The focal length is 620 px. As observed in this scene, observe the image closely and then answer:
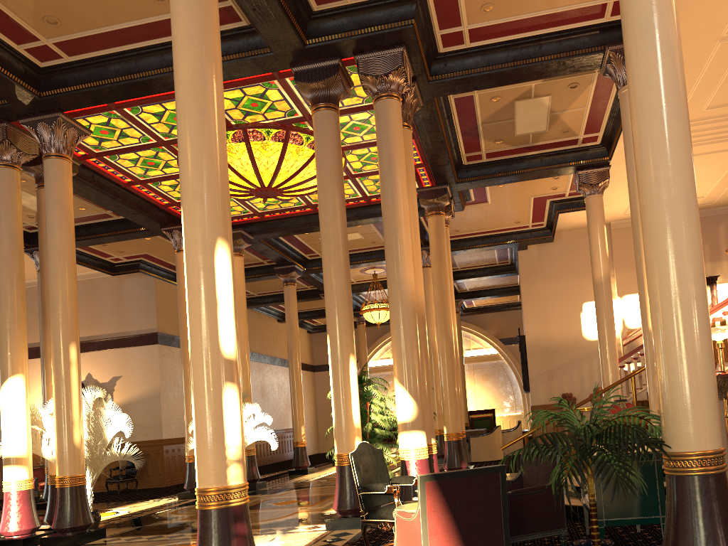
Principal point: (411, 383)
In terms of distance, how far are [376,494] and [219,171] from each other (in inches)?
130

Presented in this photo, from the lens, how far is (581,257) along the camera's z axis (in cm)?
1784

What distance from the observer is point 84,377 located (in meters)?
17.7

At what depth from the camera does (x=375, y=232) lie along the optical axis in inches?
634

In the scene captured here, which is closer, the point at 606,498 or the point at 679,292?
the point at 679,292

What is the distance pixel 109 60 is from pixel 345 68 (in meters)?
2.99

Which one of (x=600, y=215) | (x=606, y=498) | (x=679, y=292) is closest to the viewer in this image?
(x=679, y=292)

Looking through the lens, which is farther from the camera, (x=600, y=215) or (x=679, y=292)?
(x=600, y=215)

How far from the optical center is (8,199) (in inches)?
344

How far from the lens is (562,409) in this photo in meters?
17.6

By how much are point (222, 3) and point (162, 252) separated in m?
10.1

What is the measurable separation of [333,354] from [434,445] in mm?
1904

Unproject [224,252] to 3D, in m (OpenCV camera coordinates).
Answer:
(-1.38, -0.94, 4.48)

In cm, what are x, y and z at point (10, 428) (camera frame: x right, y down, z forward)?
(-553, 62, 851)

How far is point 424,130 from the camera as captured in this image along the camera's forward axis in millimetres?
9986

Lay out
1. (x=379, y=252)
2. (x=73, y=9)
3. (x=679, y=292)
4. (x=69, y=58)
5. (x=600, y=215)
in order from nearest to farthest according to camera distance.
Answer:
1. (x=679, y=292)
2. (x=73, y=9)
3. (x=69, y=58)
4. (x=600, y=215)
5. (x=379, y=252)

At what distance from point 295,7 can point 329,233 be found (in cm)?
254

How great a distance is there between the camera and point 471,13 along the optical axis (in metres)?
7.64

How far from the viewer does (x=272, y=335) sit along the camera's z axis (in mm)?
25765

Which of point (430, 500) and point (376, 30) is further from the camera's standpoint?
point (376, 30)

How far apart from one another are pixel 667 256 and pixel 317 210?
36.9 ft

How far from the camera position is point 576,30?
26.7 feet

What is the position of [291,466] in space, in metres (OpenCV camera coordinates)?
(-4.23, 2.91, 21.73)
